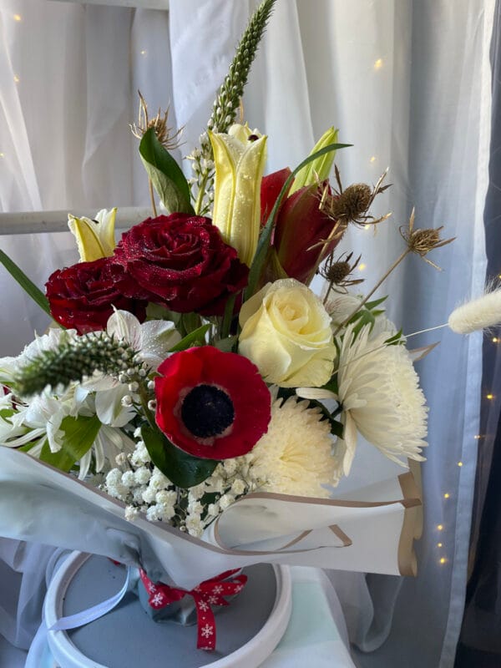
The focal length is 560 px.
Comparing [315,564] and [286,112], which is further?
[286,112]

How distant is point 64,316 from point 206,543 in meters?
0.20

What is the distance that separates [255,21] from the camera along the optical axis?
0.44 metres

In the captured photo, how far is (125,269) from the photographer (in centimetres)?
41

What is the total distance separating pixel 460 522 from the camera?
3.43 feet

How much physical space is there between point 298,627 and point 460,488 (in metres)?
0.54

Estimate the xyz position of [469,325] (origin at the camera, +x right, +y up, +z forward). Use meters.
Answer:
(0.17, 0.01, 0.43)

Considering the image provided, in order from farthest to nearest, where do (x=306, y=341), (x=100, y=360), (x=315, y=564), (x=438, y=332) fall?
(x=438, y=332) > (x=315, y=564) > (x=306, y=341) > (x=100, y=360)

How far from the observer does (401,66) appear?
37.2 inches

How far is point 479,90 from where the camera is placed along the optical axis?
0.91 m

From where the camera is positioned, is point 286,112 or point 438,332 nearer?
point 286,112

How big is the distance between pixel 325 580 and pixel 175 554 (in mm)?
393

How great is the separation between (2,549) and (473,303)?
89 cm

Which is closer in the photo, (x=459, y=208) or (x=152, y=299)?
(x=152, y=299)

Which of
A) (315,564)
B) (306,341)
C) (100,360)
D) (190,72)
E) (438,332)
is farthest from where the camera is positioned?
(438,332)

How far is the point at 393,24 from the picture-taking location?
919mm

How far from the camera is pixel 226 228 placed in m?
0.45

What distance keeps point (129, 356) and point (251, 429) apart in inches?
3.8

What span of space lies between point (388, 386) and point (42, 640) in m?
0.48

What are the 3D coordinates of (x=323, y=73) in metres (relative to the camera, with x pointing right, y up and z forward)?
(0.13, 0.45, 0.96)

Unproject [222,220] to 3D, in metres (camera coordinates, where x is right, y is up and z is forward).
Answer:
(-0.02, 0.09, 0.45)

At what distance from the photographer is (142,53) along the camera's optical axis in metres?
0.95

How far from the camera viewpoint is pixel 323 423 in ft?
1.47
